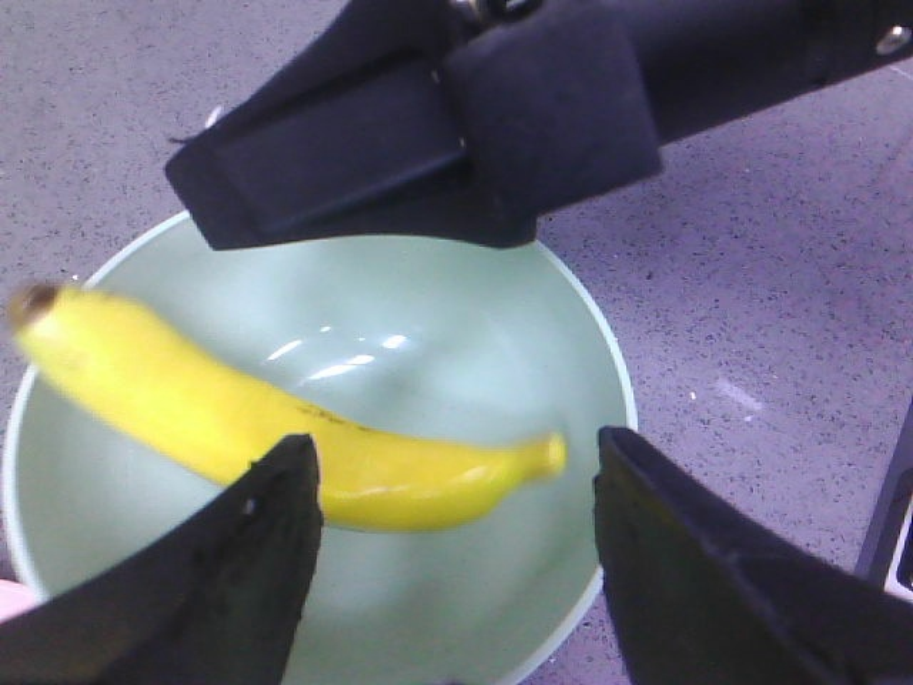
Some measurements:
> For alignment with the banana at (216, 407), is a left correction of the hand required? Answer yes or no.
yes
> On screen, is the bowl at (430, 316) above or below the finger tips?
above
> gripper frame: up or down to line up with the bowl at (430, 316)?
down
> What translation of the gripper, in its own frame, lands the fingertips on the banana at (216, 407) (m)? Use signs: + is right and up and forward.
[-0.078, -0.039, 0.111]
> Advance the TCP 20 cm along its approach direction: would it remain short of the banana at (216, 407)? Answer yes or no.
no
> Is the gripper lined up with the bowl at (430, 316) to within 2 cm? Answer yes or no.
no
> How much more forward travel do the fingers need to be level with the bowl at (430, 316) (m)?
0.199
